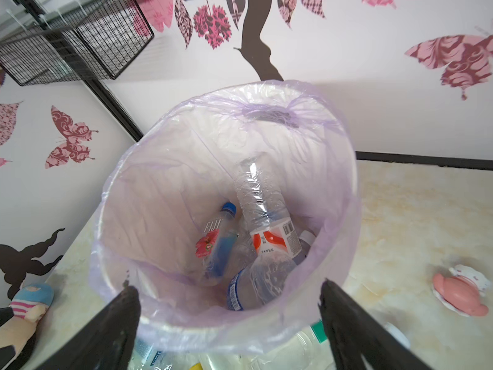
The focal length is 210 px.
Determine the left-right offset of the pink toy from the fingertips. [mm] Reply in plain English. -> Should be 327 millimetres right.
